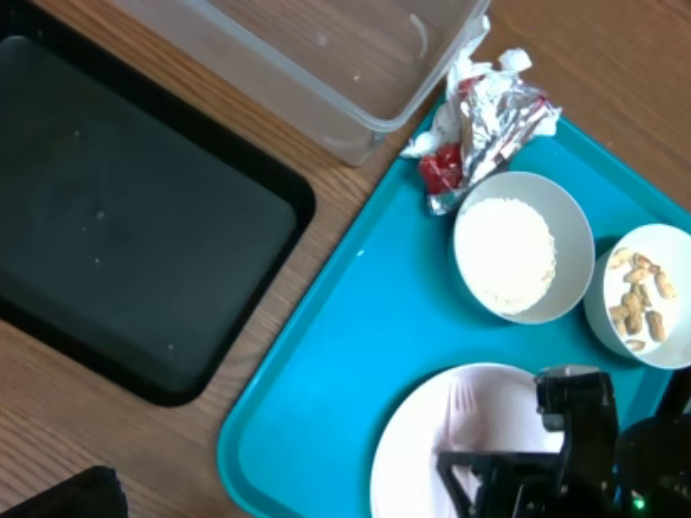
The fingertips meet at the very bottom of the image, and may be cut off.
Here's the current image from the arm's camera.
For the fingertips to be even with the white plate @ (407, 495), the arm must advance 24 centimetres.
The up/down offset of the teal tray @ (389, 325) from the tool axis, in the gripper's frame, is 13 centimetres down.
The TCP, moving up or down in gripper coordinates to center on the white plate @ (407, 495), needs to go 24 centimetres down.
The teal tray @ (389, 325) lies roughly 34 centimetres from the fingertips.
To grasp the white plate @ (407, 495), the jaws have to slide right.
